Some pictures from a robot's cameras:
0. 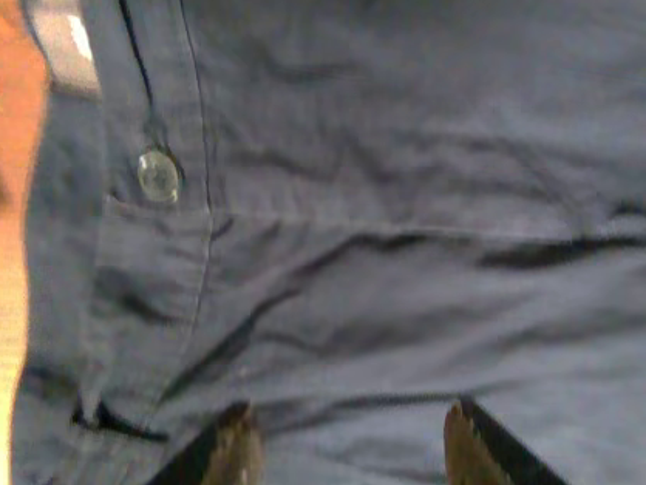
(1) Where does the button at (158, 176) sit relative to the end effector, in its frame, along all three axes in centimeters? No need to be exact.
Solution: 7 cm left / 1 cm up / 11 cm forward
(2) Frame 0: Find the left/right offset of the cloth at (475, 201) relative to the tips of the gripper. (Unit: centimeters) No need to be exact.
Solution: 5 cm right
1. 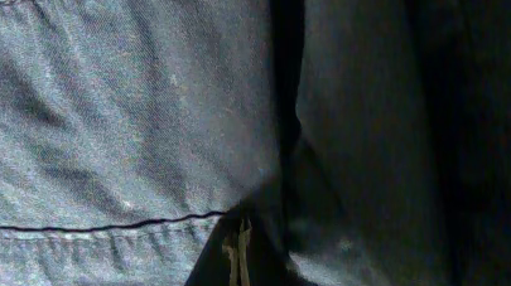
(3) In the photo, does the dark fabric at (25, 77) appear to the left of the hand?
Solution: yep
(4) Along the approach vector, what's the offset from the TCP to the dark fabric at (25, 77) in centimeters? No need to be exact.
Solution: 3 cm
